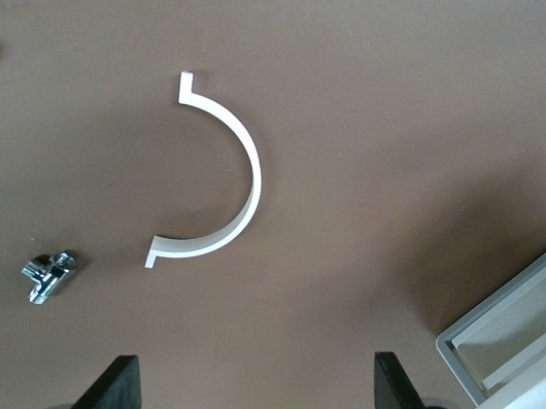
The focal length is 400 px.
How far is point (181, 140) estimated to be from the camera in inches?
14.92

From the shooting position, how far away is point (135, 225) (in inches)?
15.99

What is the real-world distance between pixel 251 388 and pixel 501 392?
33.2cm

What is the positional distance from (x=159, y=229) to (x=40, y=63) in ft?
0.587

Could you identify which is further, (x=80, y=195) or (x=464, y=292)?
(x=464, y=292)

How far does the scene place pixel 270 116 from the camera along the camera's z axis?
14.88 inches

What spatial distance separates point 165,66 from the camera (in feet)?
1.162

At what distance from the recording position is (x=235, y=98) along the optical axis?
36.9 centimetres

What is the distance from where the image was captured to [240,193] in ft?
1.323

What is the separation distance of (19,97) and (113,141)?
85 mm

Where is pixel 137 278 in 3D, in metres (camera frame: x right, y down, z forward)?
(-0.145, 0.079, 0.429)

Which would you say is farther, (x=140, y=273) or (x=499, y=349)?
(x=499, y=349)

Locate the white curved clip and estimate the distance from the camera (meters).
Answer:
(257, 174), 0.379 meters

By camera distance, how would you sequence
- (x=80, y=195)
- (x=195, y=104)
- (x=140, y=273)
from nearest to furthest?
1. (x=195, y=104)
2. (x=80, y=195)
3. (x=140, y=273)

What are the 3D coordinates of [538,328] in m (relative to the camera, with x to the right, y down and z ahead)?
(0.307, 0.143, 0.447)

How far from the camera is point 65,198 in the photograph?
0.389 meters

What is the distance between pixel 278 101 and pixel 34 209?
25.8 cm

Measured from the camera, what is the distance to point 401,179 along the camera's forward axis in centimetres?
41.4
